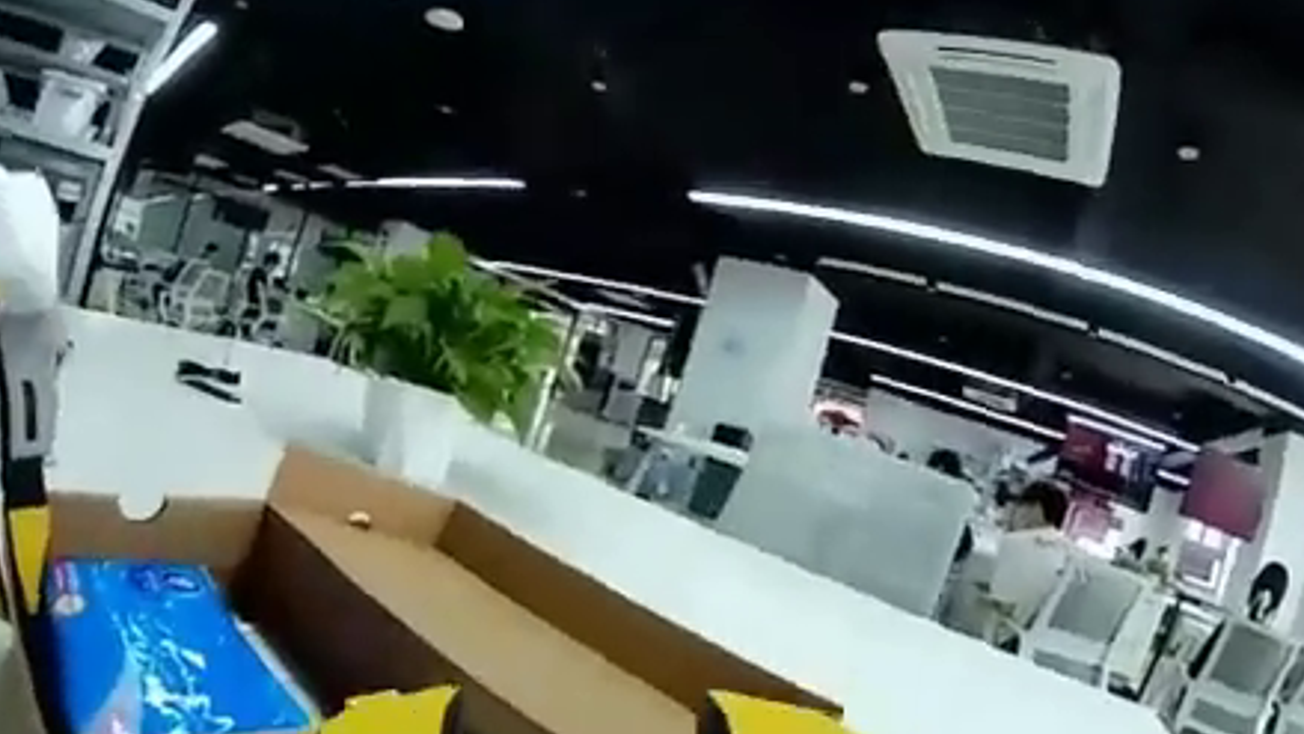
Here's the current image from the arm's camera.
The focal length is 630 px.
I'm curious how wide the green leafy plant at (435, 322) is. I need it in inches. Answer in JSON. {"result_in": 6.8}
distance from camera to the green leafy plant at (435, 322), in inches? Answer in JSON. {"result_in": 31.0}
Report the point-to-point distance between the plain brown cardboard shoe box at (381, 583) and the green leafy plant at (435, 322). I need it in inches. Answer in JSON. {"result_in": 21.3}
